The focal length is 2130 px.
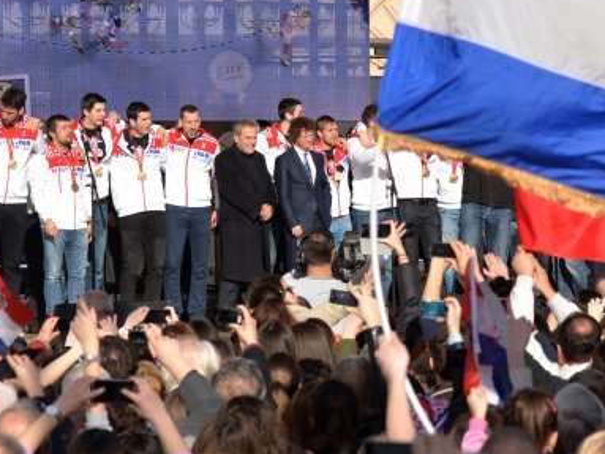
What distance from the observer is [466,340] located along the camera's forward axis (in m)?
8.76

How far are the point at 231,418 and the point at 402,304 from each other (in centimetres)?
1002

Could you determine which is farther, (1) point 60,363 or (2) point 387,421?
(1) point 60,363

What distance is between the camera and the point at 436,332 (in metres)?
10.9

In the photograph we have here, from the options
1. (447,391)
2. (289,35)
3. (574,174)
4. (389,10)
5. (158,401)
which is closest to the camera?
(158,401)

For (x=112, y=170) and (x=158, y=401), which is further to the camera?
(x=112, y=170)

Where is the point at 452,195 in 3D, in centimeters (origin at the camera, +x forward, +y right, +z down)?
(2040, 144, -30)

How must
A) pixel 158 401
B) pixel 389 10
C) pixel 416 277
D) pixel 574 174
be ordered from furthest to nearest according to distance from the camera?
pixel 389 10 → pixel 416 277 → pixel 574 174 → pixel 158 401

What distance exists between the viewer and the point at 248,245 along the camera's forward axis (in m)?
19.4

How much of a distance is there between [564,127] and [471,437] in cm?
151

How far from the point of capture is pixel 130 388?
6.45m

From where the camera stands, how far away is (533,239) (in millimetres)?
11166

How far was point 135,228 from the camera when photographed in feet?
62.6

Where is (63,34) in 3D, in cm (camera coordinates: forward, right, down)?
(2433, -271, -219)

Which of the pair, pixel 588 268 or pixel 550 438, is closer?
pixel 550 438

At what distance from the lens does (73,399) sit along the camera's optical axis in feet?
21.9

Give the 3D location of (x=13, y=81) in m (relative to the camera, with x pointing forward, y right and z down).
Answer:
(23.87, -3.22, -1.62)

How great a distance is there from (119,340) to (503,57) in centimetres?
237

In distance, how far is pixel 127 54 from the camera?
24683 millimetres

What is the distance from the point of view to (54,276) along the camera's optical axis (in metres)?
18.6

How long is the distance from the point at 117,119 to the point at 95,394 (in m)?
13.5

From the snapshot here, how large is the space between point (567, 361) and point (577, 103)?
116 inches

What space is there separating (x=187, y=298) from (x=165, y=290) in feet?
1.84
